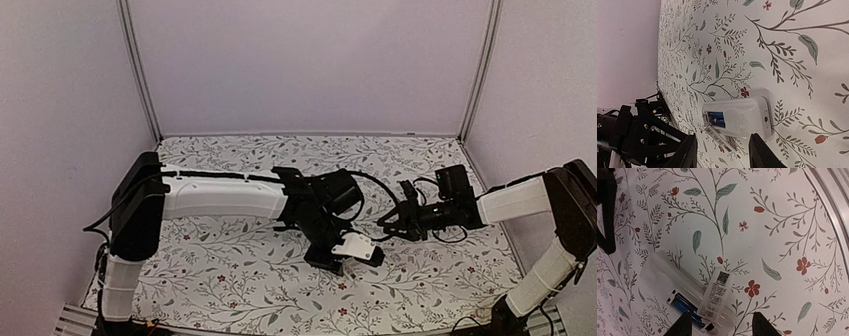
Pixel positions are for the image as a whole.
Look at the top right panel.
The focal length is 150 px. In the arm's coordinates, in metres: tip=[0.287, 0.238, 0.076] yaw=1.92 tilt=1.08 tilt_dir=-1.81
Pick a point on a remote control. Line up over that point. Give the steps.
Remote control: at (748, 117)
Going straight down, the gripper lands at: (782, 120)
Error right in the picture ≈ -0.026 m
Error up in the picture ≈ 0.003 m
Picture right, in the arm's axes = (cos(yaw), sin(yaw)) = (cos(1.92), sin(1.92)) = (-0.342, 0.940)
Picture up, in the arm's axes = (-sin(yaw), cos(yaw)) = (-0.940, -0.342)
Move = error right × picture right + error up × picture up = -0.026 × (-0.342, 0.940) + 0.003 × (-0.940, -0.342) = (0.006, -0.025) m
Target = tip + move = (0.287, 0.238) + (0.006, -0.025) = (0.293, 0.213) m
Length of the move = √(0.006² + (-0.025)²) = 0.026 m
Lined up to begin with (within 0.02 m)? 0.026 ≥ 0.02, so no
